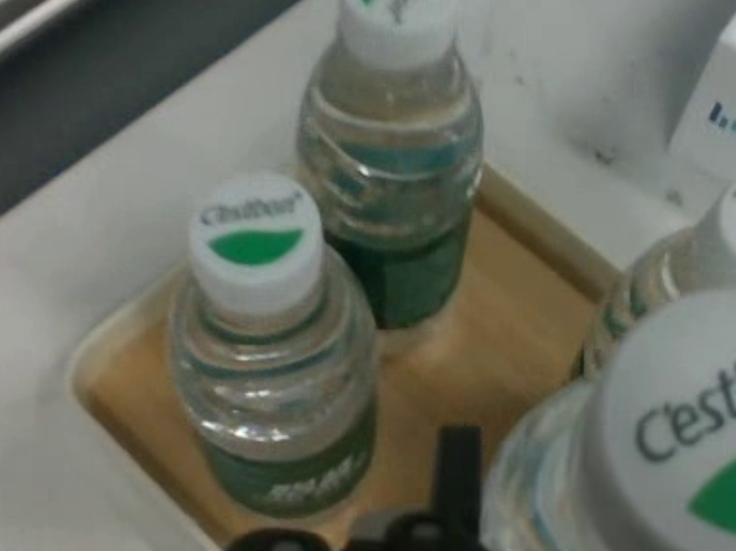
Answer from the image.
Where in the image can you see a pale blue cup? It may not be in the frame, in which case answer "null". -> null
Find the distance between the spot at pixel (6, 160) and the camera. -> About 59.1 cm.
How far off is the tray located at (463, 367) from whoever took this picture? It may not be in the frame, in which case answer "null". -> About 45.3 cm.
